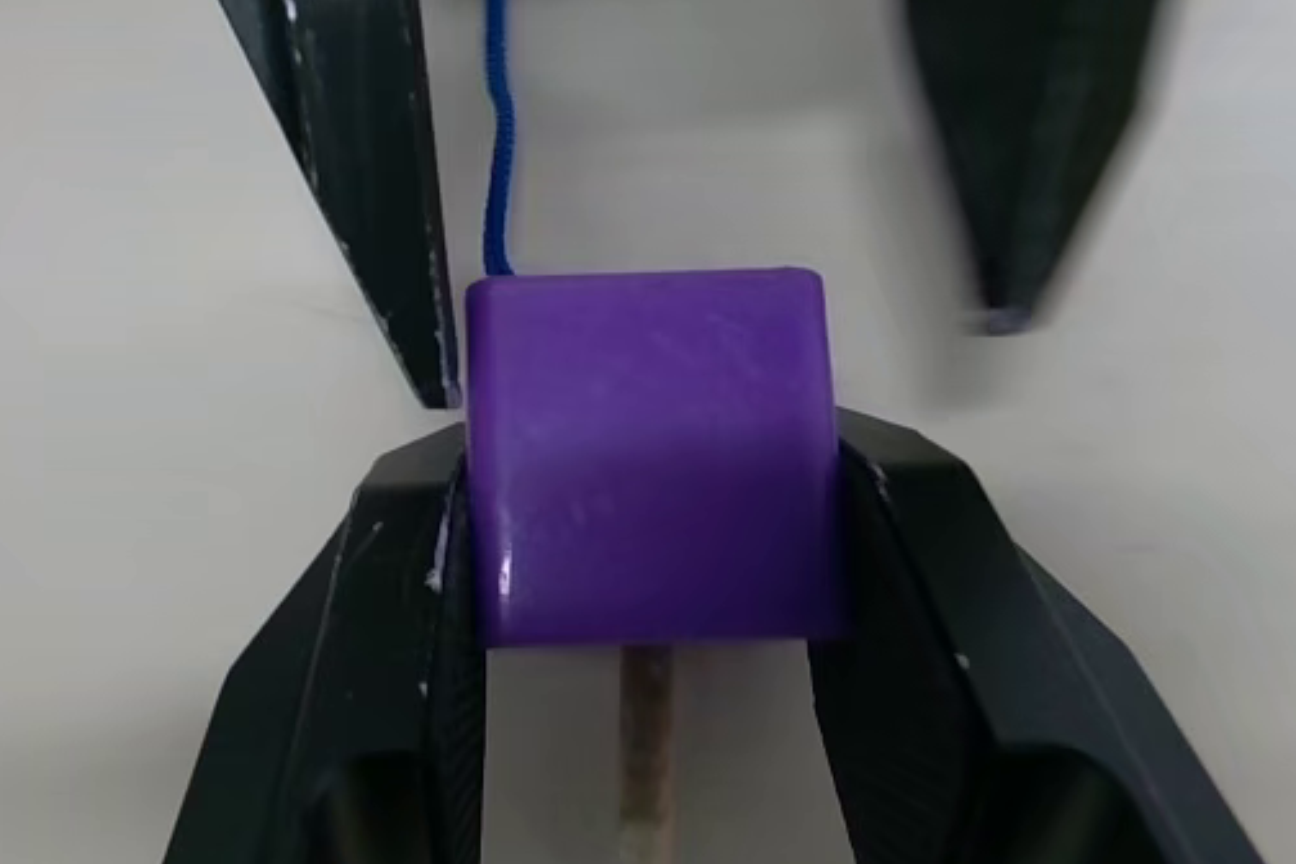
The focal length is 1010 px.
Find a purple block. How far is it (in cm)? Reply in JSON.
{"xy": [654, 448], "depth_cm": 7.8}
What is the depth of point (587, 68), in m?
0.116
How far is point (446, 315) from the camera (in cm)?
7.4
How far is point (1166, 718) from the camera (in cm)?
6.1
